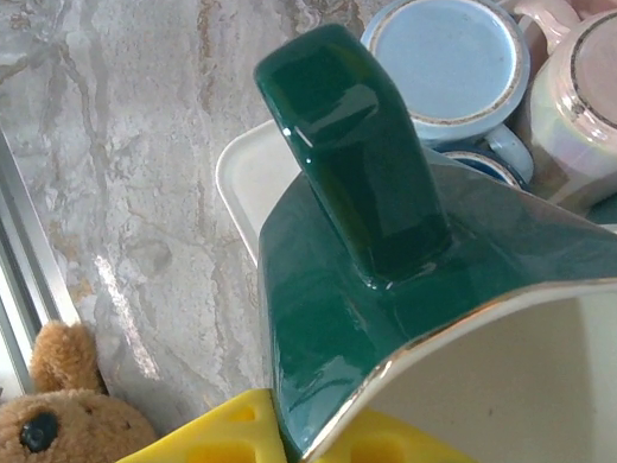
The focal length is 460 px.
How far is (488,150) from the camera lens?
0.926 ft

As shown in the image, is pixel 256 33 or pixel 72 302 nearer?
pixel 72 302

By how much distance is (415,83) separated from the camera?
28.1 cm

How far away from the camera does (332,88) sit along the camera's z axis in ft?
0.199

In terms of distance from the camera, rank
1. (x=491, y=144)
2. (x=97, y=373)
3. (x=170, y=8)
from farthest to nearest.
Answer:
(x=170, y=8)
(x=97, y=373)
(x=491, y=144)

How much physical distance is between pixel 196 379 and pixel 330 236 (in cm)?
27.7

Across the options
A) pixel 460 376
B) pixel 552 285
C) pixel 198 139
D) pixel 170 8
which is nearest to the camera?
pixel 552 285

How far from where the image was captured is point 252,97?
0.383 m

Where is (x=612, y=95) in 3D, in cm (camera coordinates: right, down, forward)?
(15.1, -6.7, 23.6)

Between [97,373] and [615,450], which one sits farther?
[97,373]

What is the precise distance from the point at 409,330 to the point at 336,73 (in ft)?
0.116

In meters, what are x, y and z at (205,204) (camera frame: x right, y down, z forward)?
(-0.081, -0.021, 0.363)

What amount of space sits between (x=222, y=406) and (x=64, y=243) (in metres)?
0.334

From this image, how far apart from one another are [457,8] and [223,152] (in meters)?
0.187

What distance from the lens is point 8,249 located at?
1.198ft

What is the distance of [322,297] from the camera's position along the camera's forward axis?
0.254 feet

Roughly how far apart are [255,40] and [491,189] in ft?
1.158

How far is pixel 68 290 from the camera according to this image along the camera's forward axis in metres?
0.353

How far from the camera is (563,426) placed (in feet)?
0.361

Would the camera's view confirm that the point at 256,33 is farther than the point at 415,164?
Yes

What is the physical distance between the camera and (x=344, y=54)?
0.206ft

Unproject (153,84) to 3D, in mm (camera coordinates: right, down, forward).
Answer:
(-133, -126, 393)

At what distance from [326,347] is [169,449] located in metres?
0.028
